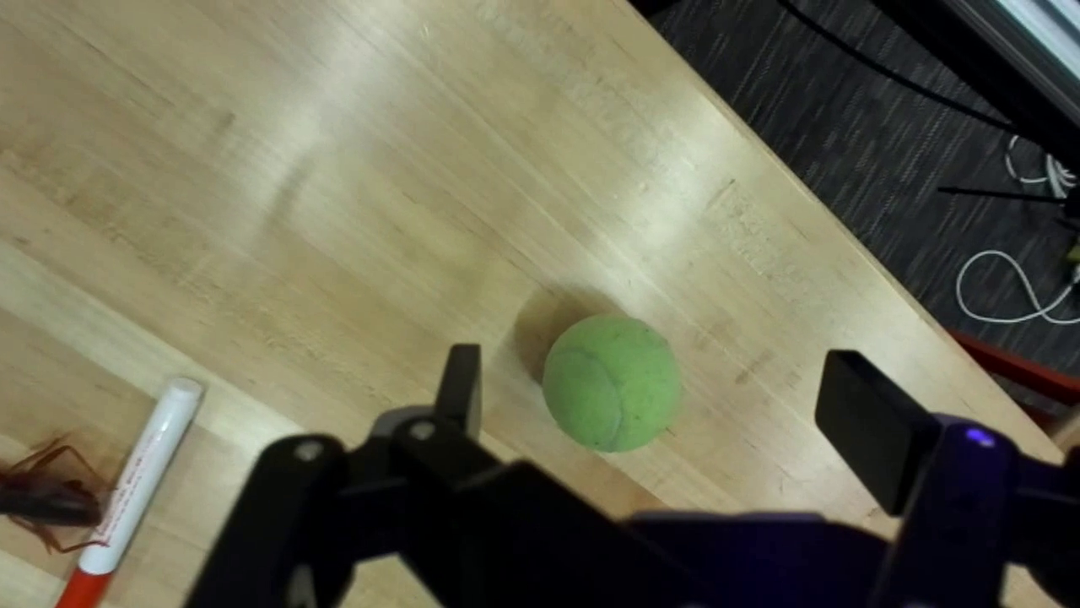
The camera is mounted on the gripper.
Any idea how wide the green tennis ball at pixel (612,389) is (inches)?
Looks like 2.4in.

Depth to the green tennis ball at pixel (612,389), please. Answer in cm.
Estimated at 26.4cm.

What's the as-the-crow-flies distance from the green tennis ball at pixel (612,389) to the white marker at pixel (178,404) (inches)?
I'd say 7.6in.

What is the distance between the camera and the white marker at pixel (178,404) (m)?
0.277m from the camera.

